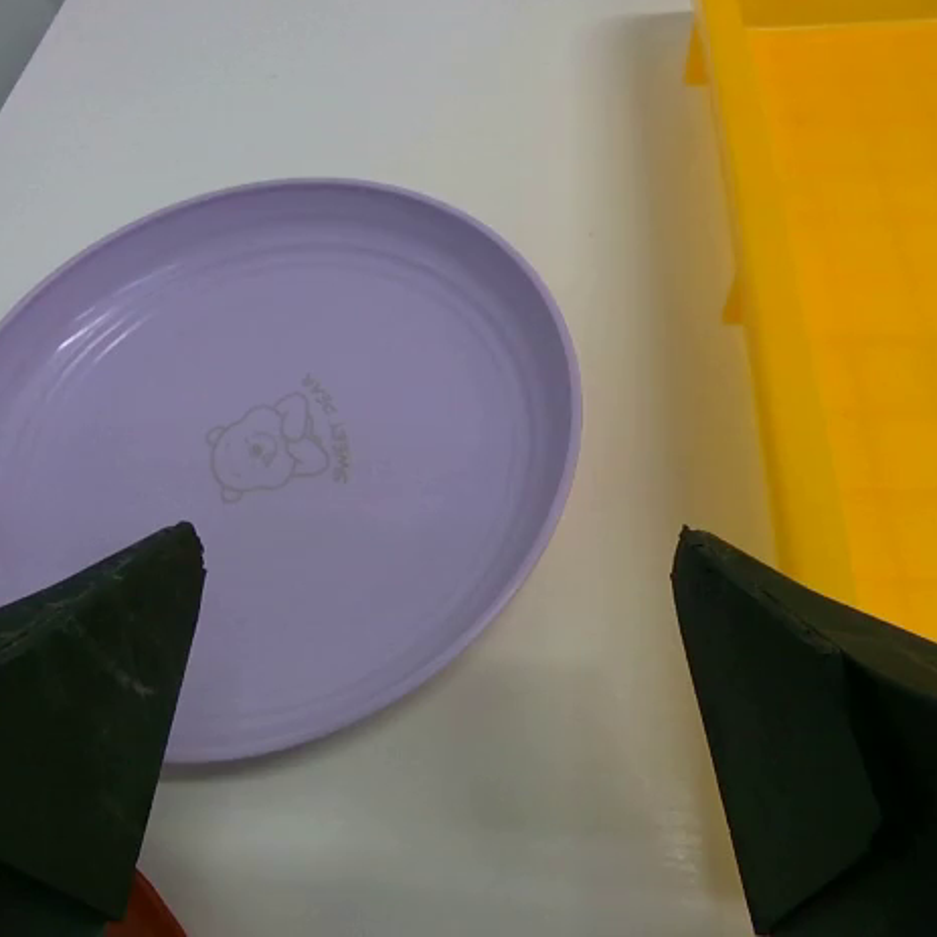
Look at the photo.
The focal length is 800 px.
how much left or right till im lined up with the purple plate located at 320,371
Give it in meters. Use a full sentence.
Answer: Taken left-right from the claw, the purple plate located at 320,371 is located 0.046 m left.
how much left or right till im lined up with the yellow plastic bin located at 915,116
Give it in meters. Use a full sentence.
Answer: Taken left-right from the claw, the yellow plastic bin located at 915,116 is located 0.184 m right.
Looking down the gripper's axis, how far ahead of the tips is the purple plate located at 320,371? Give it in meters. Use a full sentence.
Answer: Projected onto the approach axis, the distance from the fingertips to the purple plate located at 320,371 comes to 0.118 m.
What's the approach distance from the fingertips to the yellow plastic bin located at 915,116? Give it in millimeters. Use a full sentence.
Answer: The gripper's remaining advance to be level with the yellow plastic bin located at 915,116 is 220 mm.
